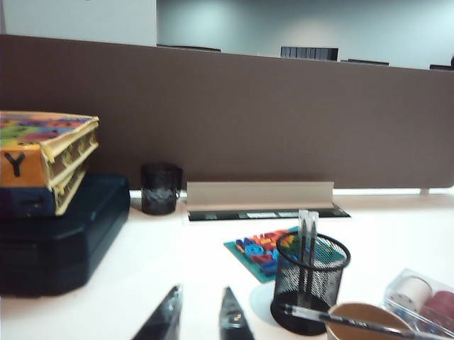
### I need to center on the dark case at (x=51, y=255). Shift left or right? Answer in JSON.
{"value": "left"}

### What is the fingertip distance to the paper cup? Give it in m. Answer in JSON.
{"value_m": 0.279}

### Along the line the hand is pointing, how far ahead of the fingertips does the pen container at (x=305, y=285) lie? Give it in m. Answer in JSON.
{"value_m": 0.201}

